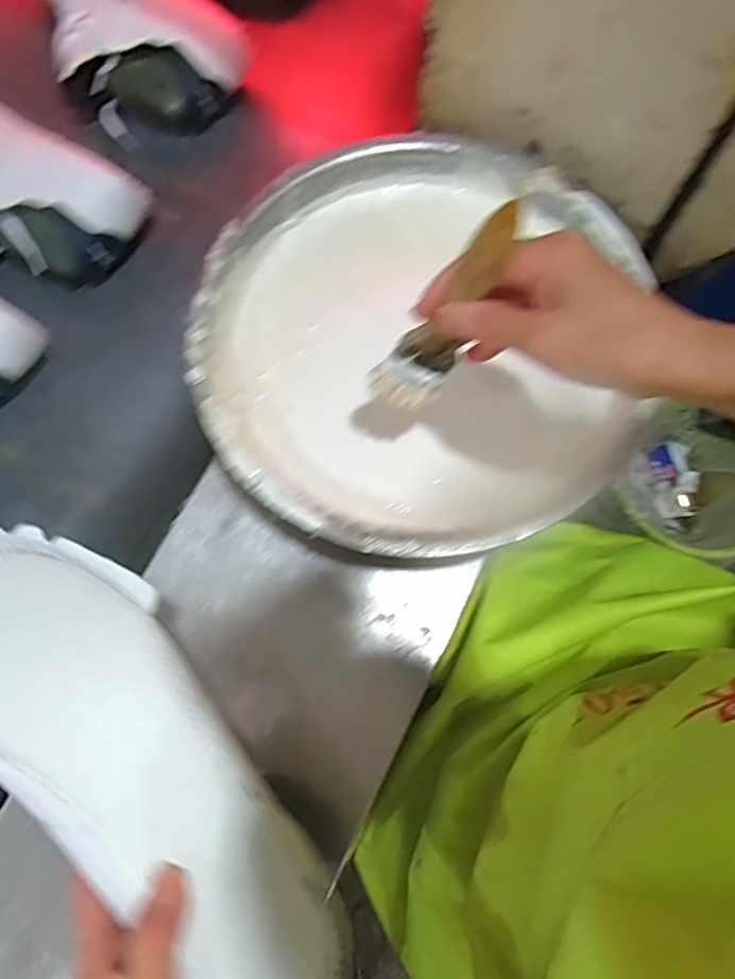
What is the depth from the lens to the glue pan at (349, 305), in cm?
46.3
